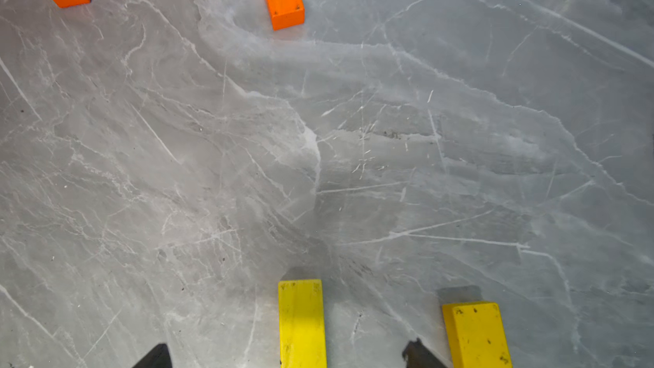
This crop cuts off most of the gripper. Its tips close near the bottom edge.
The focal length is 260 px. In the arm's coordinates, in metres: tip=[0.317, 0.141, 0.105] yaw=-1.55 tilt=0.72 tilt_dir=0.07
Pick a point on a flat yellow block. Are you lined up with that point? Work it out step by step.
Flat yellow block: pixel (303, 361)
Where the gripper would land if lowered straight down: (295, 325)
Error right in the image ≈ 0.006 m
Error up in the image ≈ -0.019 m
Image right, in the arm's axes = (cos(yaw), sin(yaw)) = (cos(-1.55), sin(-1.55)) = (0.021, -1.000)
Image up, in the arm's axes = (-sin(yaw), cos(yaw)) = (1.000, 0.021)
Move = error right × image right + error up × image up = 0.006 × (0.021, -1.000) + (-0.019) × (1.000, 0.021) = (-0.019, -0.006) m
Target = tip + move = (0.317, 0.141) + (-0.019, -0.006) = (0.298, 0.135) m
Length of the move = √((-0.019)² + (-0.006)²) = 0.01992 m
Lined up (within 0.02 m)? 0.01992 < 0.02, so yes
